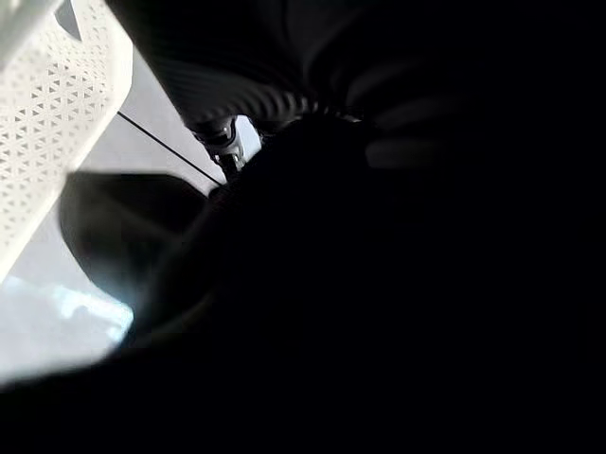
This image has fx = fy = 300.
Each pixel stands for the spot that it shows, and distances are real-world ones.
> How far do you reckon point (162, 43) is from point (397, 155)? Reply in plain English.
Measured in 3D, the distance from point (162, 43) to point (397, 155) is 2.3 inches.
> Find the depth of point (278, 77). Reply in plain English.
The scene depth at point (278, 77) is 2.8 inches.
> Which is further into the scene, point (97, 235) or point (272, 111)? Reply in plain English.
Of the pair point (97, 235) and point (272, 111), the one farther out is point (97, 235).
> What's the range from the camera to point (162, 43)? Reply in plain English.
Point (162, 43) appears at a camera distance of 2.6 inches.
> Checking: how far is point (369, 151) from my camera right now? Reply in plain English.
Point (369, 151) appears at a camera distance of 2.9 inches.
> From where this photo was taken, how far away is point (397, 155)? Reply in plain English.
Relative to the camera, point (397, 155) sits at a depth of 2.7 inches.
